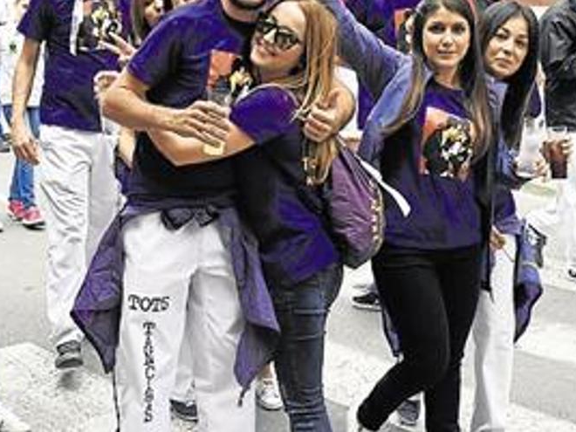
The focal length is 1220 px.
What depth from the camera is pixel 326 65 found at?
3.73 m

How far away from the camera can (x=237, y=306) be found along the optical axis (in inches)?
150

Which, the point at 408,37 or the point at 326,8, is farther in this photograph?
the point at 408,37

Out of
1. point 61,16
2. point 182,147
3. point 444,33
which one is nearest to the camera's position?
point 182,147

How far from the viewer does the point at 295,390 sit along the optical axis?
12.7 ft

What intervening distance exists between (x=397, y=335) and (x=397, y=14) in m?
2.14

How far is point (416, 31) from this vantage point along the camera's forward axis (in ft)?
14.4

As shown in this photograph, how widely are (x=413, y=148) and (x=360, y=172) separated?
39 cm

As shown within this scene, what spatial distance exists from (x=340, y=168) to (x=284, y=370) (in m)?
0.67

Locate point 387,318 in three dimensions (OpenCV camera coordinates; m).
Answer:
(0.38, 0.39, 4.62)

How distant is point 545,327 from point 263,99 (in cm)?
366

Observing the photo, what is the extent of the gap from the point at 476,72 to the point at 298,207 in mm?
970

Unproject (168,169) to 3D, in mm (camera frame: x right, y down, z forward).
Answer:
(-368, -142, 3737)

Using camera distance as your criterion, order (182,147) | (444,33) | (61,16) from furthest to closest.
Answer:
1. (61,16)
2. (444,33)
3. (182,147)

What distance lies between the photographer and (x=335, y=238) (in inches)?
153

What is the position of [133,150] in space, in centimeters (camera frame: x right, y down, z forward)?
(-53, -22, 414)

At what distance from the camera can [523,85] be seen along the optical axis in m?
4.60

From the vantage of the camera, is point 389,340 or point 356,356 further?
point 356,356

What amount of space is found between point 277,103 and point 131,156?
77 centimetres

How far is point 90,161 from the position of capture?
5.78 m

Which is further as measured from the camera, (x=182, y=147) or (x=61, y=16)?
(x=61, y=16)

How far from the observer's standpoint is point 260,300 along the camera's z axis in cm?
374

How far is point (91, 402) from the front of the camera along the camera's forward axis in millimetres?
5277
